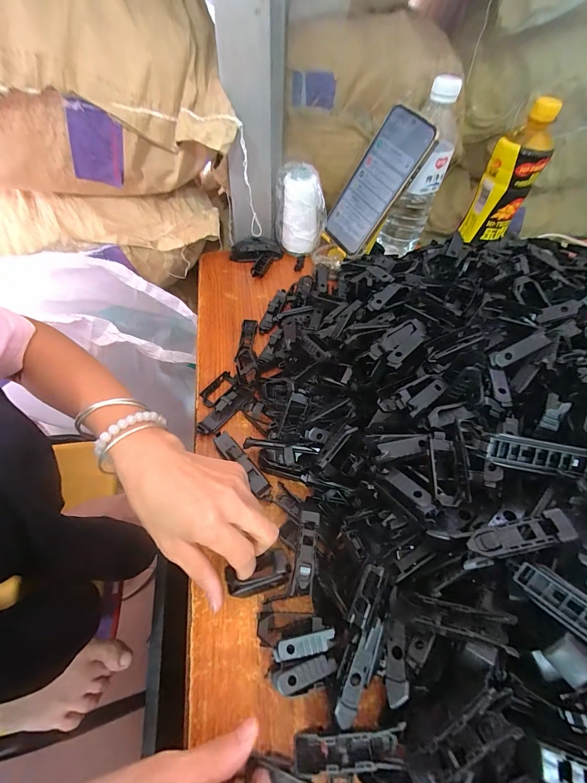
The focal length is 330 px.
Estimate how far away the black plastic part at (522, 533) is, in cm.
18.5
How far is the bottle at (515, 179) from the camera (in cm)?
46.0
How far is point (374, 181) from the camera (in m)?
0.42
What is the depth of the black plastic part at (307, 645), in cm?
22.5
